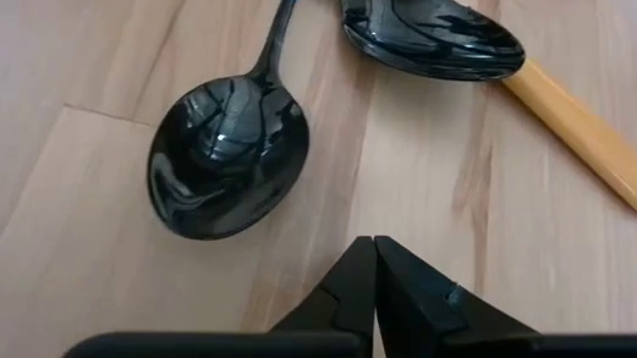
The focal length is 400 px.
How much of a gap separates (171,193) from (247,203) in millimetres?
18

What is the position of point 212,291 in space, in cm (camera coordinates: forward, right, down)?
(11.2, -3.0, 3.2)

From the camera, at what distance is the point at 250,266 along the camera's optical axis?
0.380 feet

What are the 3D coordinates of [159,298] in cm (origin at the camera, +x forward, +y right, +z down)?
(11.0, -4.3, 3.3)

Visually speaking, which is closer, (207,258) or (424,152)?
(207,258)

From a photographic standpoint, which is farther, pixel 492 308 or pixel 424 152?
pixel 424 152

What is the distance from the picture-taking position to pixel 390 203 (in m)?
0.128

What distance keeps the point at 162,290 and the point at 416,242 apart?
77mm

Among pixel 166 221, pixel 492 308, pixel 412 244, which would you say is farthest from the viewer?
pixel 412 244

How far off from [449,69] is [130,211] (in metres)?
0.107

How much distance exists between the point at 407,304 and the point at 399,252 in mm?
22

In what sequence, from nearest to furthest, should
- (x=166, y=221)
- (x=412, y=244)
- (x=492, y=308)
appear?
1. (x=492, y=308)
2. (x=166, y=221)
3. (x=412, y=244)

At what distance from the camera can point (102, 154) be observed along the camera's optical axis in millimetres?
120

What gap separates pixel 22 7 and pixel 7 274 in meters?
0.085

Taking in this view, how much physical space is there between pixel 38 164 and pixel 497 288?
0.144 meters

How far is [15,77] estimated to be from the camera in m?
0.123

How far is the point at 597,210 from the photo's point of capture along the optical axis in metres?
0.139

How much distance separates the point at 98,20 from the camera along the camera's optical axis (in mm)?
133

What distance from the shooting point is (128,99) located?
12.6cm

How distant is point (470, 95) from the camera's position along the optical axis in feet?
0.479

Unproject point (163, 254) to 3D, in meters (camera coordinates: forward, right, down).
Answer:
(0.114, -0.044, 0.021)

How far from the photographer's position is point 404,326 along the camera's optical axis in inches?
2.95
